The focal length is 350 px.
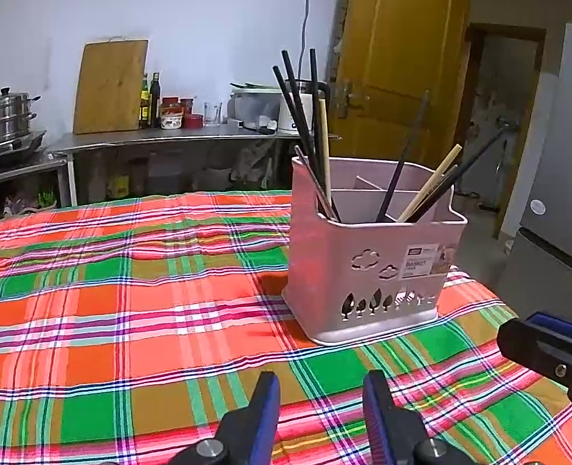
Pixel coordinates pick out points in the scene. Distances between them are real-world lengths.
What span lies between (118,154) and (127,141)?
332 mm

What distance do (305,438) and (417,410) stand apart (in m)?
0.089

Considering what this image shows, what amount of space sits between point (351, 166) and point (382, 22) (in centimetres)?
151.7

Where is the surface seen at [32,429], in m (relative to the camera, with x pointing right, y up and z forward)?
(-0.183, -0.123, 0.166)

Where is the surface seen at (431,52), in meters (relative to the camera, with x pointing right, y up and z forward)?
(0.754, 1.021, 1.619)

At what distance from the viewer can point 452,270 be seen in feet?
1.363

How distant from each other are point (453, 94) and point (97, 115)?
1.898 meters

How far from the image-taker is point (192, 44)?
1469 mm

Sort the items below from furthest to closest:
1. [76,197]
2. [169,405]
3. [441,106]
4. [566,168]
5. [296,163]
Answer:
1. [441,106]
2. [76,197]
3. [566,168]
4. [296,163]
5. [169,405]

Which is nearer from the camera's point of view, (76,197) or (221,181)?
(76,197)

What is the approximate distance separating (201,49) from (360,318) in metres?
1.621

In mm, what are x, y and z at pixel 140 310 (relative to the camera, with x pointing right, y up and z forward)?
(-137, -68, 301)

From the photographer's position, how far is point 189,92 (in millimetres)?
1562

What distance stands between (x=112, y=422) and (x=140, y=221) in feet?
1.227

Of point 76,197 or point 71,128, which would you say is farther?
point 71,128

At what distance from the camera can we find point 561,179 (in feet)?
2.727

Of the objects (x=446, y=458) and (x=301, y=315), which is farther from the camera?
(x=301, y=315)

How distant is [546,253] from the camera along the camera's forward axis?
88.5cm

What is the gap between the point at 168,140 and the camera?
1198 millimetres

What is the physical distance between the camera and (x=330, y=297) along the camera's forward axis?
0.271 metres

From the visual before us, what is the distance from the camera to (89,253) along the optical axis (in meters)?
0.385

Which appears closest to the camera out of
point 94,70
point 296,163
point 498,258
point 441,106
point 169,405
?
point 169,405

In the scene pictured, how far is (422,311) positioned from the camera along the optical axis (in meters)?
0.320
